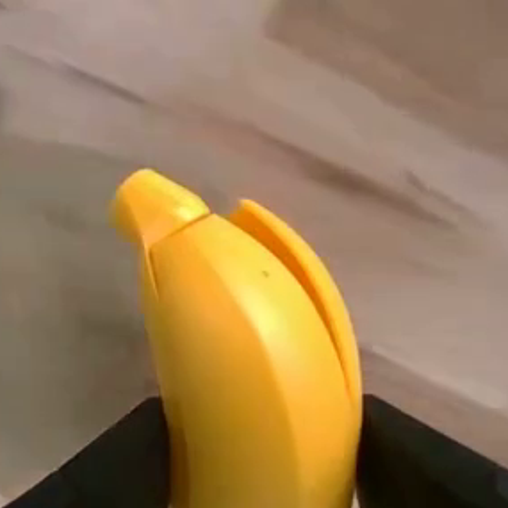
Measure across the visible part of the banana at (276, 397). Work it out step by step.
Real size ≈ 3.1 cm
Opposite edges: (164, 408), (359, 389)
Size in pixels = √((359 − 164)² + (408 − 389)²) = 196 px
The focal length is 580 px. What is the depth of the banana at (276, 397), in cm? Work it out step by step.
Depth = focal length × real size / size in pixels = 580 × 3.1 / 196 = 9.2 cm
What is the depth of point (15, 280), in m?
0.147
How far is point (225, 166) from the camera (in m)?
0.138
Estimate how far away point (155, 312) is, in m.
0.092
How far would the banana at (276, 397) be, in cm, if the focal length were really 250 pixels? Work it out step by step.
Depth = focal length × real size / size in pixels = 250 × 3.1 / 196 = 4.0 cm
